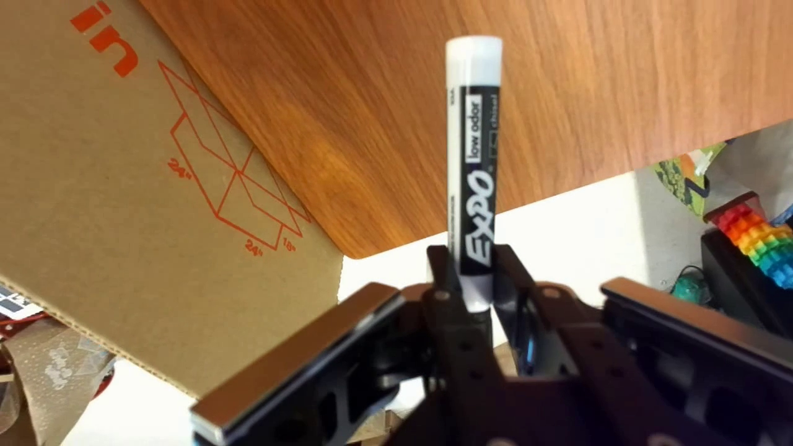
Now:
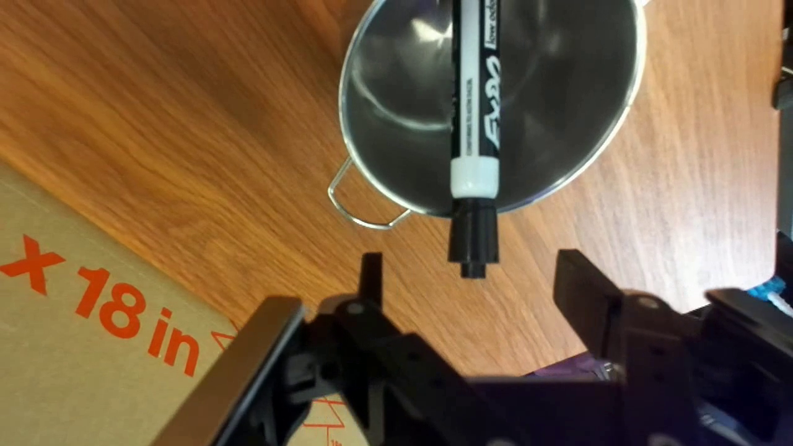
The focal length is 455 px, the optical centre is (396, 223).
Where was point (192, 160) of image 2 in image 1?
out of view
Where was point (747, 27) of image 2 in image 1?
out of view
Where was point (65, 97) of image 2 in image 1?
out of view
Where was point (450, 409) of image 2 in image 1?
on the gripper
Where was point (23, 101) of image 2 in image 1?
out of view
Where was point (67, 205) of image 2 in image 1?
out of view
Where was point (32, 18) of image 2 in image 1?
out of view
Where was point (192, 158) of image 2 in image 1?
out of view
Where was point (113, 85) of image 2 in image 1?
out of view
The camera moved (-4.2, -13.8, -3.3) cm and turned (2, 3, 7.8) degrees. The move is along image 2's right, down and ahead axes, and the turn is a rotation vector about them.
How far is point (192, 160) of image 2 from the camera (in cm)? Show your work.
In image 1: out of view, so can't triangulate
Depth by eye ≈ 22.3 cm
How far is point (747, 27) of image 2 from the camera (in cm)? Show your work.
In image 1: out of view, so can't triangulate
Depth by eye ≈ 21.0 cm
